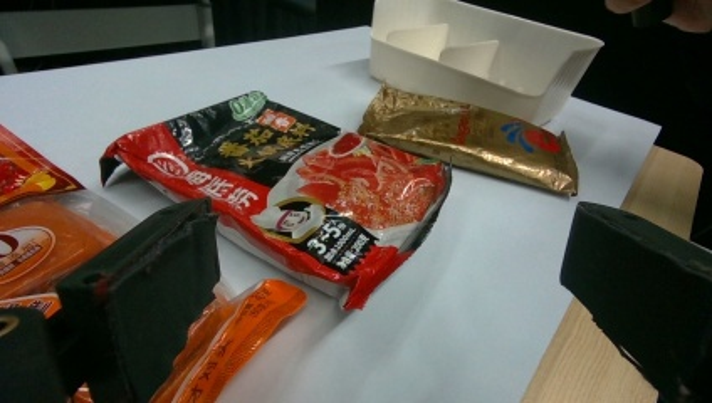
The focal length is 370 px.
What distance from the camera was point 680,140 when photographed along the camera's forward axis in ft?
1.592

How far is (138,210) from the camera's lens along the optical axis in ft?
0.757

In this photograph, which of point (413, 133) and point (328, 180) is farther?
point (413, 133)

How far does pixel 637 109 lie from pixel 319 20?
1144 mm

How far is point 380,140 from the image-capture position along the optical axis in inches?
12.58

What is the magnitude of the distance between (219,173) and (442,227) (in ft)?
0.513

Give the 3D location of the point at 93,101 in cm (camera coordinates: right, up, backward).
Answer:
(-24.4, 9.3, -33.5)

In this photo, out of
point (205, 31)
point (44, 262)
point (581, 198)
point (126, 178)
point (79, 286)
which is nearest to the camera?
point (79, 286)

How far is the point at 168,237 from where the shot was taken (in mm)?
70

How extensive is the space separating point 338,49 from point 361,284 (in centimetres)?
47.7

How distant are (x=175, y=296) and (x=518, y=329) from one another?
18.4cm

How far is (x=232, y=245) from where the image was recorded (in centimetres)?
21.7

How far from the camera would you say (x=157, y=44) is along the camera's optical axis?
1582mm

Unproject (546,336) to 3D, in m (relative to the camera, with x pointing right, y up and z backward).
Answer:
(0.103, -0.073, -0.196)

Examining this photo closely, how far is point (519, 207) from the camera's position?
0.289 metres

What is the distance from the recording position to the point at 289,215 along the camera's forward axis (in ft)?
0.659

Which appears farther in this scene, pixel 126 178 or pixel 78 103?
pixel 78 103
